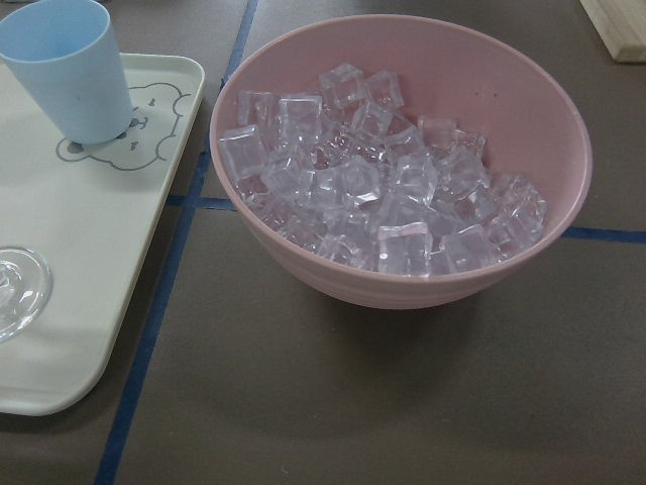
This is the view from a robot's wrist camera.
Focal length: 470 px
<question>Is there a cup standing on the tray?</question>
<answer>Yes, a cup is standing on the tray.</answer>
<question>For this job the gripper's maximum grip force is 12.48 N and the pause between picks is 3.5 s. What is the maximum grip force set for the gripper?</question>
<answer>The maximum grip force is 12.48 N.</answer>
<question>I need to know if the pink bowl located at (454, 288) is closer than 10 cm to the camera. Answer yes or no.</question>
<answer>No.</answer>
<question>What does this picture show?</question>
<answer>It shows a pink bowl of clear cubes beside a cream tray with a light blue cup, on a dark surface with blue lines.</answer>
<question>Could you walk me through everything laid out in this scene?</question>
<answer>A pink bowl filled with clear, ice-like cubes sits on a dark brownish-grey surface marked with blue lines. To its left is a cream tray with a cartoon animal drawing, holding a light blue cup and a clear, round-edged item that is partly cut off. A corner of something that looks like light wood shows at the top right.</answer>
